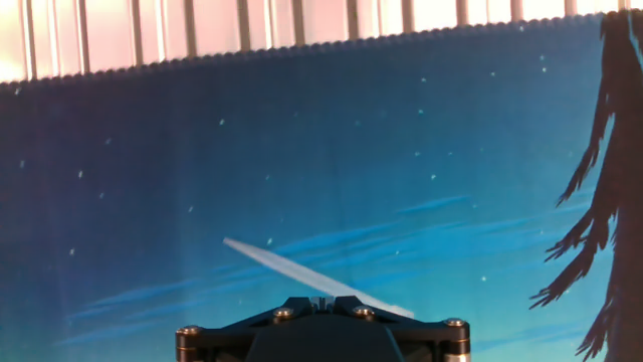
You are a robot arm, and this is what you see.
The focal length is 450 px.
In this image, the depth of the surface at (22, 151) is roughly 33.9 cm.
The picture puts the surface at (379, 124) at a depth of 33.8 cm.
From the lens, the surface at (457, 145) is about 33.9 cm away.
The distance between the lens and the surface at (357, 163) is 33.9 cm.
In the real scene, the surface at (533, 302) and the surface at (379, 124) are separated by 17.7 cm, point to point.
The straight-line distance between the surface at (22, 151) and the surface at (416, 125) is 29.4 cm.
